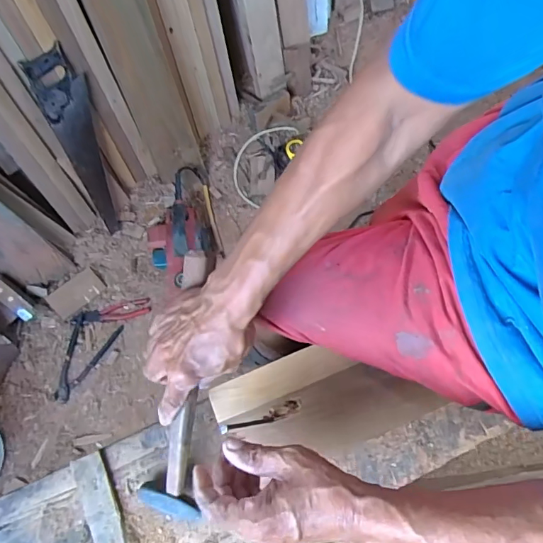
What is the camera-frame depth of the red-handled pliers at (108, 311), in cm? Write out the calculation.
Opposite edges: (72, 321), (150, 302)
Actual size parallel to the image plane ≈ 20.7 cm
Size in pixels = √((150 - 72)² + (321 - 302)²) = 80 px
Focal length ≈ 460 px
Distance = focal length · actual size / size in pixels = 460 · 20.7 / 80 = 119.0 cm
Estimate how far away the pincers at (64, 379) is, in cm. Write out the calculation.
Opposite edges: (120, 325), (64, 403)
Actual size parallel to the image plane ≈ 23.7 cm
Size in pixels = √((120 - 64)² + (403 - 325)²) = 96 px
Distance = focal length · actual size / size in pixels = 460 · 23.7 / 96 = 113.6 cm
